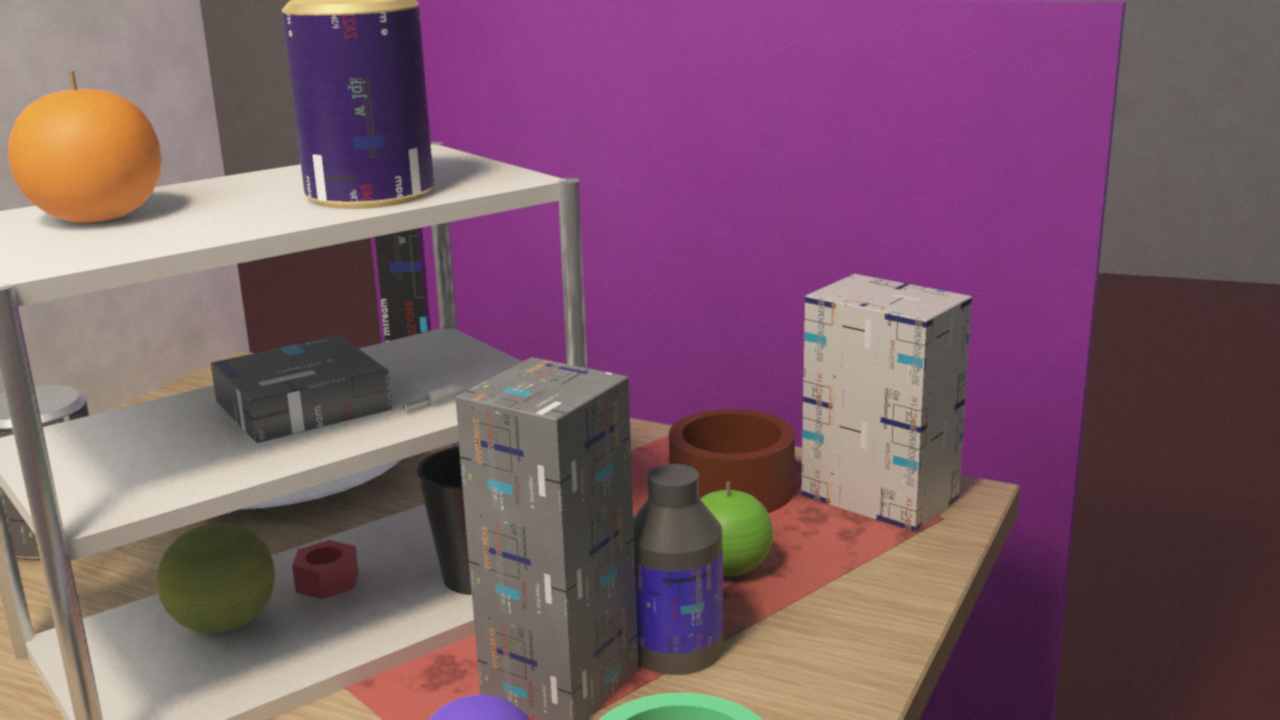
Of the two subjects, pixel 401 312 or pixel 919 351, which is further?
pixel 401 312

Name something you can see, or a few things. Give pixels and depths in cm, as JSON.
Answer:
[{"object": "nut", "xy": [325, 569], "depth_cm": 83.4}, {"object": "plug", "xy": [436, 397], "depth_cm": 78.8}]

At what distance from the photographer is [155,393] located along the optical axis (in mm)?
1227

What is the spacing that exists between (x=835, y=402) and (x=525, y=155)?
1.935ft

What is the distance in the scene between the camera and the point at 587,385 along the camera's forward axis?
0.692m

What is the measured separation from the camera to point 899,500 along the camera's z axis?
0.924m

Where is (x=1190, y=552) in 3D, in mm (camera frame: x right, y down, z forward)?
(1037, 362, 2411)

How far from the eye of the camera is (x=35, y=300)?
0.598 m

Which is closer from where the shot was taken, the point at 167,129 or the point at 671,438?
the point at 671,438

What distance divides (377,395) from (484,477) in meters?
0.124

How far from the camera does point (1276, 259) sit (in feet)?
12.867

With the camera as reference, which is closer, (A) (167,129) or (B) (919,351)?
(B) (919,351)

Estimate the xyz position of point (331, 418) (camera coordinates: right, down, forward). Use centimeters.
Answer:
(-18.5, 3.5, 76.6)

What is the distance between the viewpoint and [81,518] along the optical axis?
26.02 inches

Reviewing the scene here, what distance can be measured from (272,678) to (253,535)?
0.096 m

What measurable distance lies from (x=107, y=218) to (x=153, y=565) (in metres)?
0.318

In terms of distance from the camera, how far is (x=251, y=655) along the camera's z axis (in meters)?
0.778

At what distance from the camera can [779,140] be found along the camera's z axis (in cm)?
125.8
